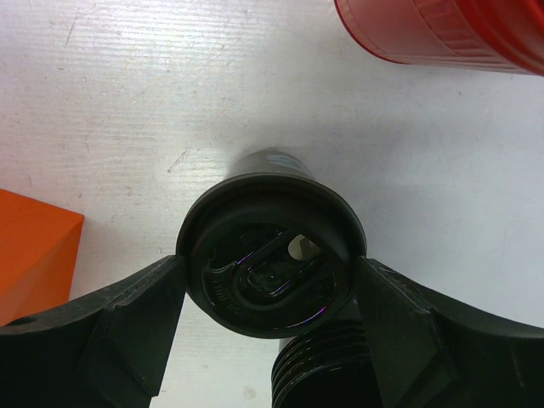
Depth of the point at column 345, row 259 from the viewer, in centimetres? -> 13.5 cm
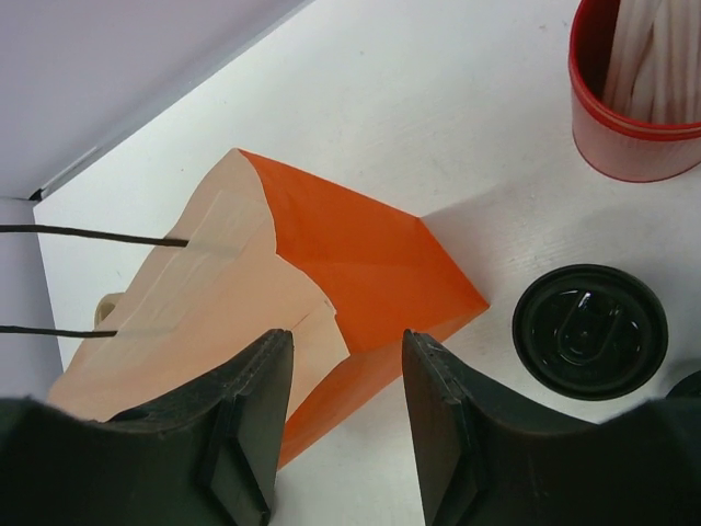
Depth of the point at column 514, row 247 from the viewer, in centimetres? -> 38.9 cm
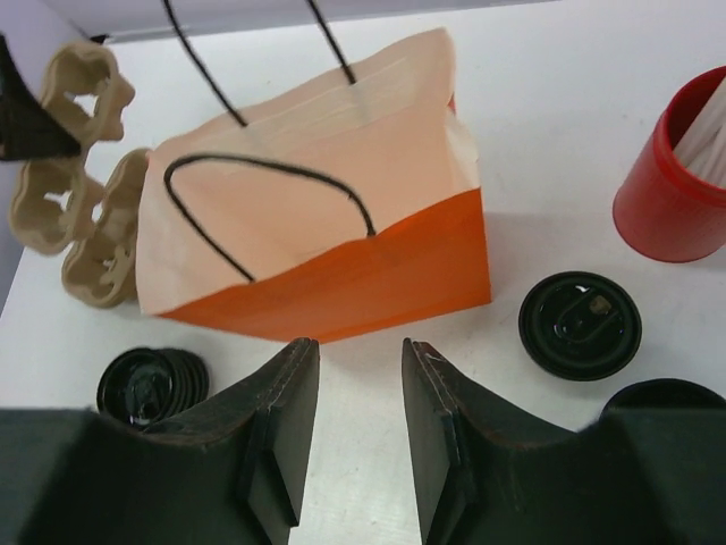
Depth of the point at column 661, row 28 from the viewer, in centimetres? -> 49.8 cm
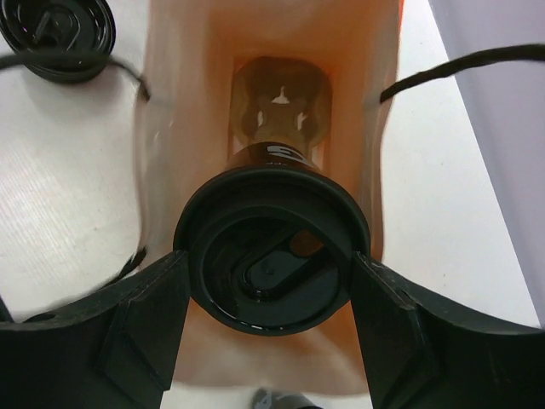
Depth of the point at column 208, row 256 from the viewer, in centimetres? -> 13.6 cm
